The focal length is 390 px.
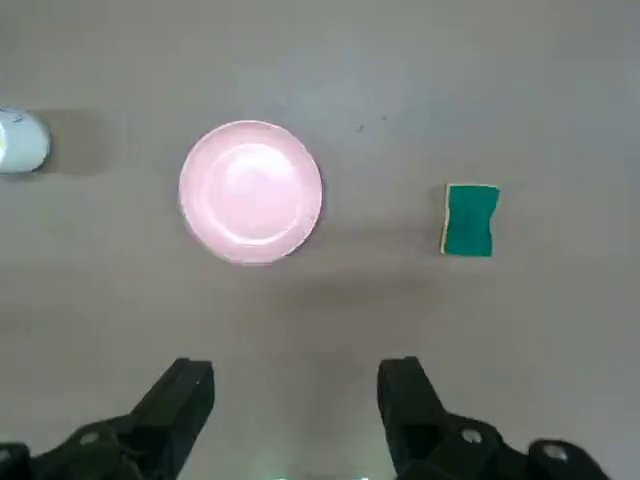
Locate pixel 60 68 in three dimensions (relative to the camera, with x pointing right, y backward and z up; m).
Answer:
(-0.367, -0.536, 0.246)

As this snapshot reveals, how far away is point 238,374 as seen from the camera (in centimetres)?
62.0

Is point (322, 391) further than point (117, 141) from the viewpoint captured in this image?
Yes

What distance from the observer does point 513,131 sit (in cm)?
53.4

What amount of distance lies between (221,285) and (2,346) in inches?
15.14

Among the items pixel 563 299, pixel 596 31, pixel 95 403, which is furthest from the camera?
pixel 95 403

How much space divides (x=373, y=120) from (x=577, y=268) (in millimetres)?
372

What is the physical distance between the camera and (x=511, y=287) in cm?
57.8

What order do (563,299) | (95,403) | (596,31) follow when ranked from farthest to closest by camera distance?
1. (95,403)
2. (563,299)
3. (596,31)

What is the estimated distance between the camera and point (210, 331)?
0.61m

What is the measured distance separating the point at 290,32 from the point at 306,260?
12.50 inches

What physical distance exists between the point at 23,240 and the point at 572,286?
0.84 m

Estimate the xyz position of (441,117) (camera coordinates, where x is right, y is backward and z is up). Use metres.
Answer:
(0.164, -0.534, 0.176)

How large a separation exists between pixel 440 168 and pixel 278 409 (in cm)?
45.4

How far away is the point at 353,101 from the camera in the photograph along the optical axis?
1.753 feet

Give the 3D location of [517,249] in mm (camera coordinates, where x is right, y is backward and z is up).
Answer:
(286, -566, -8)

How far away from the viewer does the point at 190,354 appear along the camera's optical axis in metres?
0.62

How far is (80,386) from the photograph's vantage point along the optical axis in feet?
2.09

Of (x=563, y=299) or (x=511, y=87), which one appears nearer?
(x=511, y=87)

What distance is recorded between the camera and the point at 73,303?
609 millimetres

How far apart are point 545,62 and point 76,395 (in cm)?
87.7

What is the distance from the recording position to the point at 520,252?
56.7cm

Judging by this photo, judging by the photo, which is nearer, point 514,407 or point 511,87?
point 511,87
